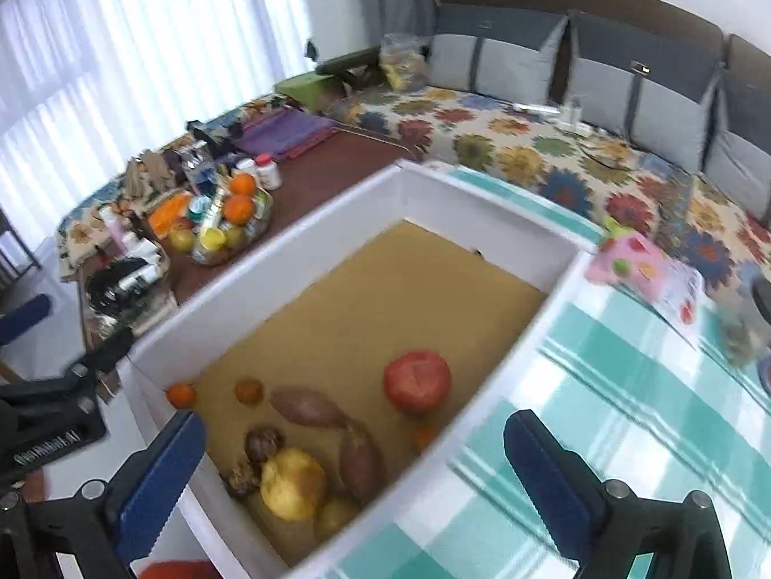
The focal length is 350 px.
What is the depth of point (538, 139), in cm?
85.2
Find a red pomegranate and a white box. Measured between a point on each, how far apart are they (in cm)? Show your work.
Red pomegranate: pixel (417, 381), depth ~ 32.3 cm
White box: pixel (463, 205), depth ~ 45.8 cm
Difference across the image ~ 23.0 cm
Depth difference = 45.8 - 32.3 = 13.5 cm
Straight-line distance = sqrt(difference across the image**2 + depth difference**2) = sqrt(23.0**2 + 13.5**2) = 26.7 cm
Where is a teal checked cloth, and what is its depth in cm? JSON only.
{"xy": [606, 433], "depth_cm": 29.6}
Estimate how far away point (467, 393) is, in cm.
35.8
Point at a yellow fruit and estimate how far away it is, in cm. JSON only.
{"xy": [293, 484], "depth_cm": 27.4}
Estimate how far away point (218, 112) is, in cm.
240.4
